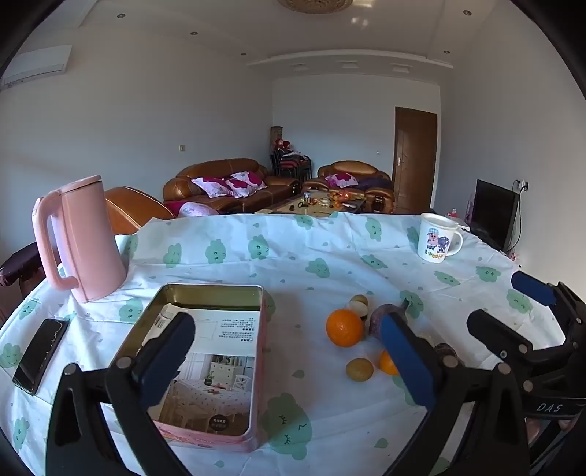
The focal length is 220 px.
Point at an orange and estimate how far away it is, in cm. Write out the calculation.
Position in the image: (344, 328)
Opposite edges: (328, 336), (360, 318)
Size in the image = √((360 - 328)² + (336 - 318)²) = 37 px
Actual size ≈ 4.1 cm
Distance = focal length · actual size / size in the image = 220 · 4.1 / 37 = 24.4 cm
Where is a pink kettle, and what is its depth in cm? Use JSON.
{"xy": [94, 268], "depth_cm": 29.0}
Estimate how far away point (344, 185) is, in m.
3.406
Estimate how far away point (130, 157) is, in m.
1.863
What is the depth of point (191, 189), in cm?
235.7
